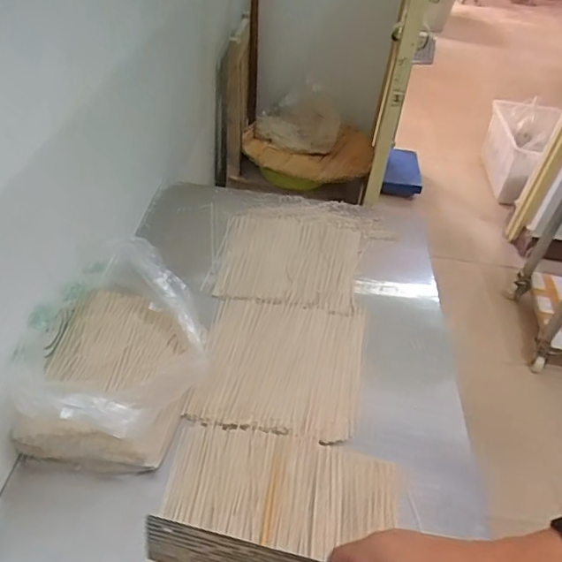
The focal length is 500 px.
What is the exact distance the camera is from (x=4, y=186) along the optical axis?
59.22 inches

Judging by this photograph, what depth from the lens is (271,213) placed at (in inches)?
43.02

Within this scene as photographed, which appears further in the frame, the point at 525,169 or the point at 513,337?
the point at 525,169

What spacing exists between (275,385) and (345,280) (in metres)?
0.302

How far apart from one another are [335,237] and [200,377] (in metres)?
0.467

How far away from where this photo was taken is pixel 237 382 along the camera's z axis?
72.7cm

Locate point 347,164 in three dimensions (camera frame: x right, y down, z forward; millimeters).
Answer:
(225, -392, 1701)

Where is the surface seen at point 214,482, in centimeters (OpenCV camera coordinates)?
(-8.4, 25.3, 63.1)

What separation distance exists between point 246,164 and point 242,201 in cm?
74.6

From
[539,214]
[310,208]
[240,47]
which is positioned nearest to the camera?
[310,208]

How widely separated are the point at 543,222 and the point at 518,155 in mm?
426

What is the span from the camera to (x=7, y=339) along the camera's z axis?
1339mm

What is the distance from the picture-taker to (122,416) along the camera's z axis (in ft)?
1.626

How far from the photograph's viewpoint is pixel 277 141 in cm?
179.9

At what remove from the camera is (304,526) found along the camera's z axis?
1.957ft

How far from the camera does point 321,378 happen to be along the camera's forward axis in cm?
77.6

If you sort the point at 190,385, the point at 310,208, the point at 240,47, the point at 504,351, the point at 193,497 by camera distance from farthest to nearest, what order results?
1. the point at 504,351
2. the point at 240,47
3. the point at 310,208
4. the point at 190,385
5. the point at 193,497

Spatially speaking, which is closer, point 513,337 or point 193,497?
point 193,497

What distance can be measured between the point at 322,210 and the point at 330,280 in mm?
242

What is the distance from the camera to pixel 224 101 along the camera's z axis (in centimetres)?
169.0

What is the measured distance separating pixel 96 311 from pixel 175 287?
0.408 ft

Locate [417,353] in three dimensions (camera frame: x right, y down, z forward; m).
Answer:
(0.527, 0.278, 1.946)
